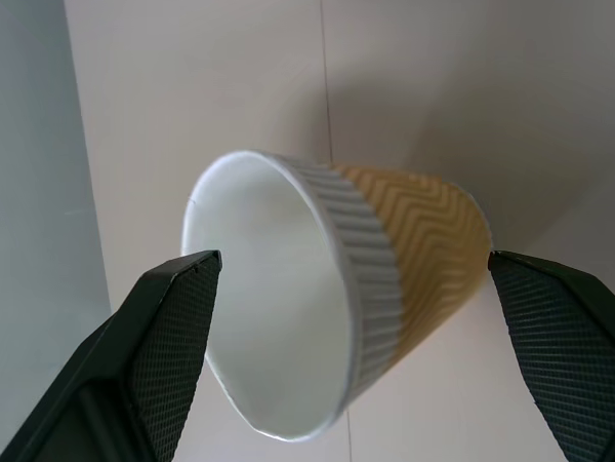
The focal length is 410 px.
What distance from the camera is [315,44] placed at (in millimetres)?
192

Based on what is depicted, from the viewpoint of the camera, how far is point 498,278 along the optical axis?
0.322 feet

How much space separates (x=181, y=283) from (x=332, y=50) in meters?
0.16

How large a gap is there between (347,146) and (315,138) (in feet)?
0.06

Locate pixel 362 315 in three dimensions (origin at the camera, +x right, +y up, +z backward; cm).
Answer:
(1.2, -1.9, -9.0)

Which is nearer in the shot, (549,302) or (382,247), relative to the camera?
(549,302)

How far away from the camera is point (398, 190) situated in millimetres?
116

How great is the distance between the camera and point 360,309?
9.0 cm

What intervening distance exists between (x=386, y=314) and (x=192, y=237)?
0.07 metres

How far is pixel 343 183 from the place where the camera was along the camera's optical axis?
0.10 metres

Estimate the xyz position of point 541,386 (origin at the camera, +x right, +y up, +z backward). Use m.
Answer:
(0.047, -0.031, -0.080)

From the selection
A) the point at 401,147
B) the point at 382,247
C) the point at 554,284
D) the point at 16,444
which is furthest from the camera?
the point at 401,147

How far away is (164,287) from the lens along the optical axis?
7.0 cm

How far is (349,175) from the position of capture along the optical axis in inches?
4.43

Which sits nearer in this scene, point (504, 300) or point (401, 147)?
point (504, 300)

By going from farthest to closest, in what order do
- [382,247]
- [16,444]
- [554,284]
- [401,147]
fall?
[401,147], [382,247], [554,284], [16,444]

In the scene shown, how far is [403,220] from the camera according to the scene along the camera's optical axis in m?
0.11

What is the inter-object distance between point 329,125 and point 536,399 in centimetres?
16.2

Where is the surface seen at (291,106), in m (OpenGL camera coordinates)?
(-0.008, 0.066, -0.214)

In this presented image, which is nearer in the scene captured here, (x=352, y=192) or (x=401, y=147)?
(x=352, y=192)

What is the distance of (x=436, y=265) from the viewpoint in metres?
0.11

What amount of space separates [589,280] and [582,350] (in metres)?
0.01
